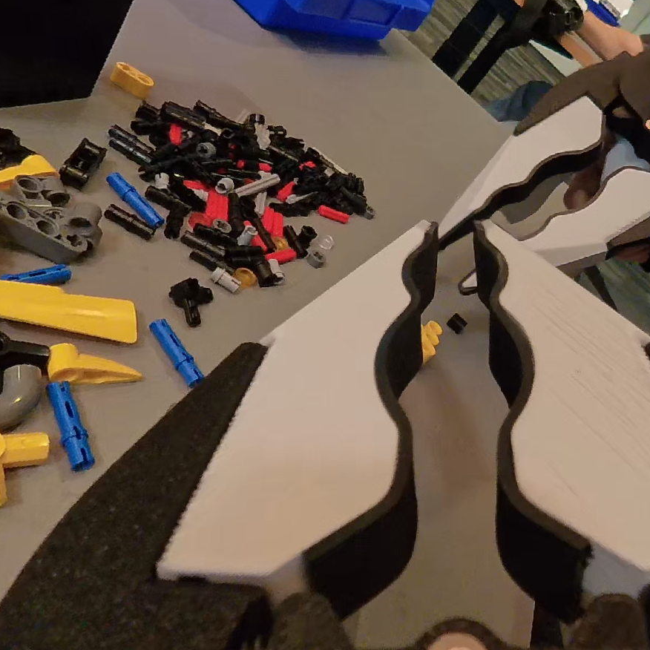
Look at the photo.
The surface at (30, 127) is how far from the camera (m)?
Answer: 0.232 meters
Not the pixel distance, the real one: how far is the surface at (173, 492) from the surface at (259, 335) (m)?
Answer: 0.146 meters
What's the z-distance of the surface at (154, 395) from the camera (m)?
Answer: 0.188 meters
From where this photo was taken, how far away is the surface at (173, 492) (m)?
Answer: 0.079 meters
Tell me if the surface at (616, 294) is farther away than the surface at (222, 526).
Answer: yes
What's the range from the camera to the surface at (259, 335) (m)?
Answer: 0.224 meters
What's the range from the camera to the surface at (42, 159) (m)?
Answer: 0.216 meters
